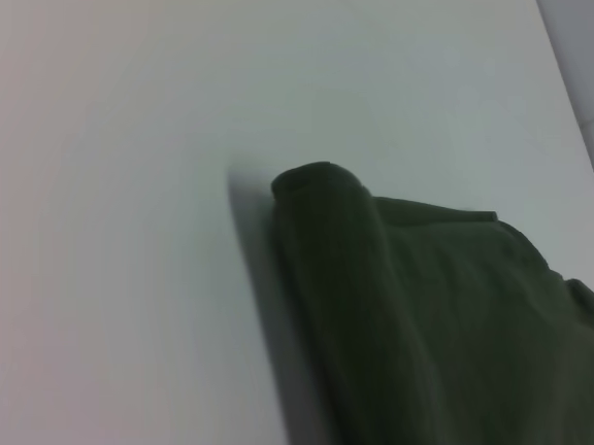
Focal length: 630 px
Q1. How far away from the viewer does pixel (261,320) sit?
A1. 19.6 cm

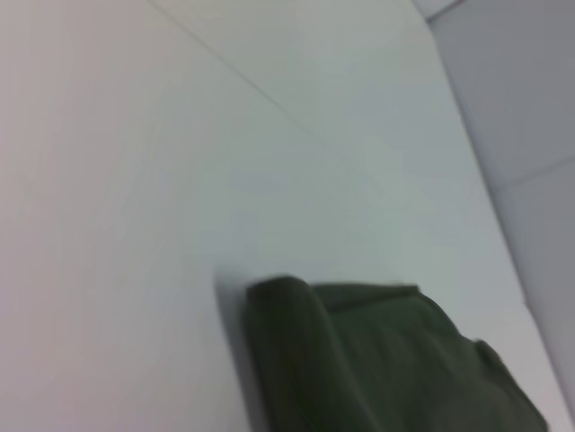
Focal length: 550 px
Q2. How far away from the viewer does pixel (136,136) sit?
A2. 24.8 cm

